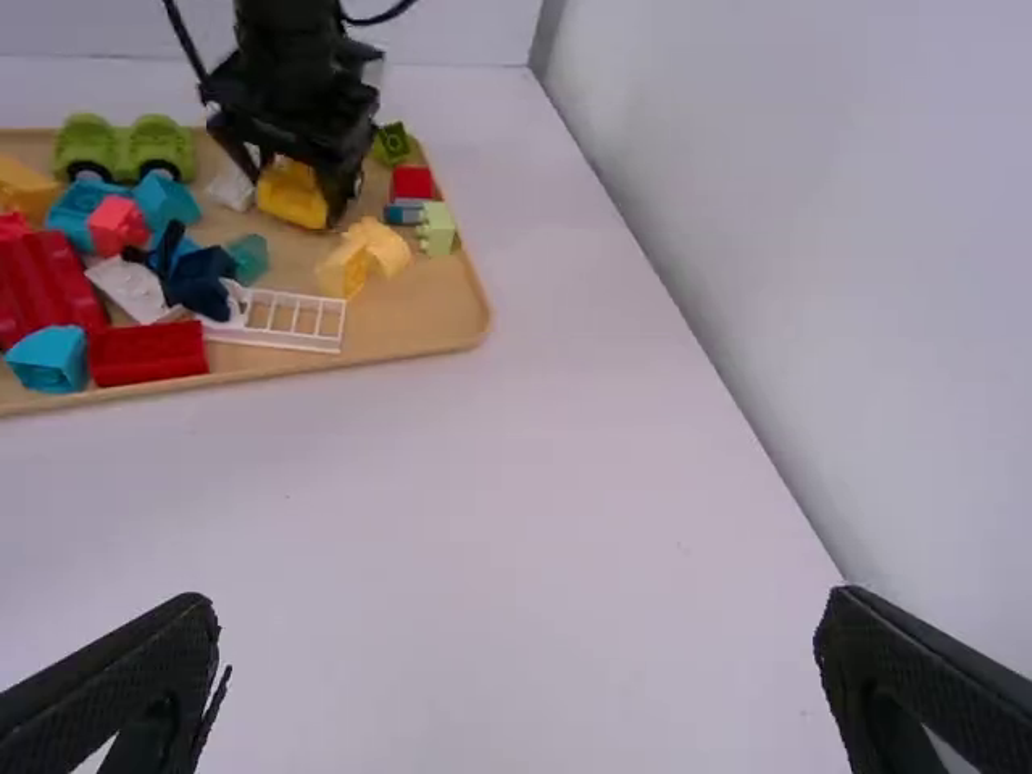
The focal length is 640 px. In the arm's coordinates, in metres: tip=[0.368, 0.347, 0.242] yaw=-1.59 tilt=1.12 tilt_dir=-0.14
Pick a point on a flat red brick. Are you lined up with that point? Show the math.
Flat red brick: pixel (150, 353)
Spot straight below the gripper: below the picture
Error right in the picture ≈ -0.179 m
Error up in the picture ≈ 0.228 m
Picture right, in the arm's axes = (cos(yaw), sin(yaw)) = (cos(-1.59), sin(-1.59)) = (-0.019, -1.000)
Picture up, in the arm's axes = (-sin(yaw), cos(yaw)) = (1.000, -0.019)
Move = error right · picture right + error up · picture up = -0.179 · (-0.019, -1.000) + 0.228 · (1.000, -0.019) = (0.231, 0.175) m
Goal = tip + move = (0.368, 0.347) + (0.231, 0.175) = (0.599, 0.522) m
Length of the move = √(0.231² + 0.175²) = 0.290 m
Lined up (within 0.02 m)? 0.290 ≥ 0.02, so no
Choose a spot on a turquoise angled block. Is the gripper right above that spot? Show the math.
Turquoise angled block: pixel (49, 360)
Spot straight below the gripper: below the picture
Error right in the picture ≈ -0.225 m
Error up in the picture ≈ 0.206 m
Picture right, in the arm's axes = (cos(yaw), sin(yaw)) = (cos(-1.59), sin(-1.59)) = (-0.019, -1.000)
Picture up, in the arm's axes = (-sin(yaw), cos(yaw)) = (1.000, -0.019)
Move = error right · picture right + error up · picture up = -0.225 · (-0.019, -1.000) + 0.206 · (1.000, -0.019) = (0.210, 0.221) m
Goal = tip + move = (0.368, 0.347) + (0.210, 0.221) = (0.578, 0.568) m
Length of the move = √(0.210² + 0.221²) = 0.305 m
Lined up (within 0.02 m)? 0.305 ≥ 0.02, so no
